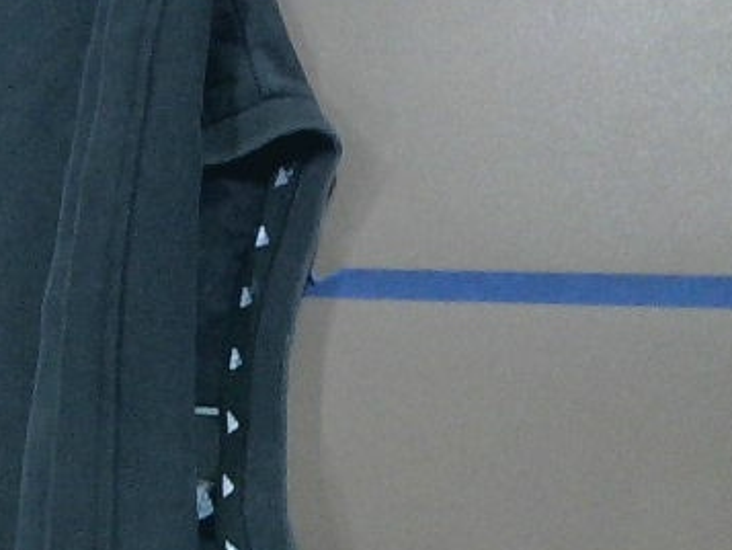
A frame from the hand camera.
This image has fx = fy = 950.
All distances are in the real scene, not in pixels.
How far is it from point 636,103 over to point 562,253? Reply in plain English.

Best guess: 0.052 m.

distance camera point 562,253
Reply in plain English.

Depth: 0.295 m.

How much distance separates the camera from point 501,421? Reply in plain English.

Close to 0.288 m.

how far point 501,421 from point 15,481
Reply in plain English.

About 0.153 m apart.

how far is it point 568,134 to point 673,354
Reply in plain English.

Roughly 0.074 m in a straight line.

